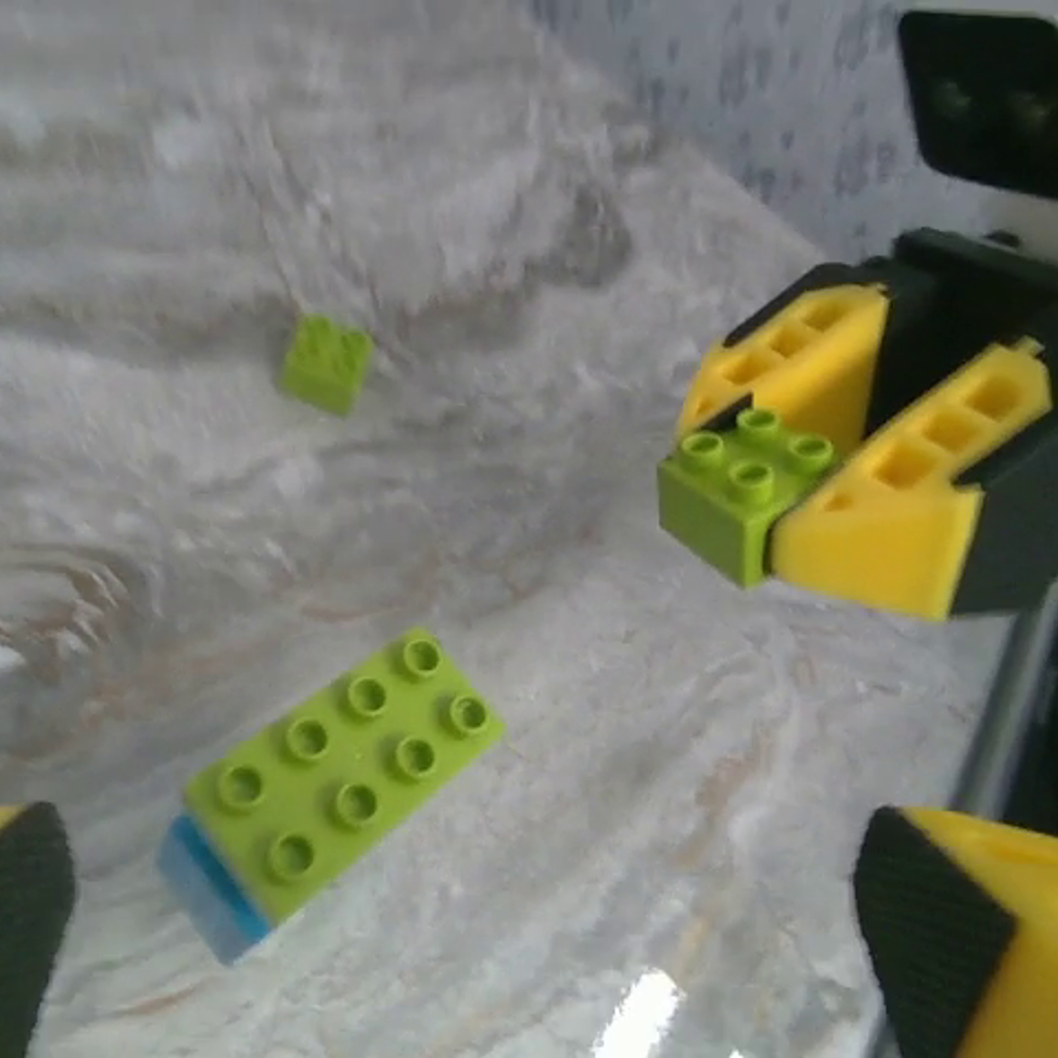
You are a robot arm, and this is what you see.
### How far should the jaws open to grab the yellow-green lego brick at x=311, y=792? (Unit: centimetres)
3.1

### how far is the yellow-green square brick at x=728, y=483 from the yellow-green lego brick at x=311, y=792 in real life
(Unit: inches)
4.3

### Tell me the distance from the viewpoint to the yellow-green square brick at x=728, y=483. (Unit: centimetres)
18.6

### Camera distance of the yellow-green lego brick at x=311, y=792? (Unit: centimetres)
17.0

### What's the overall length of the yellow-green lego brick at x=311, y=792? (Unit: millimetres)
64

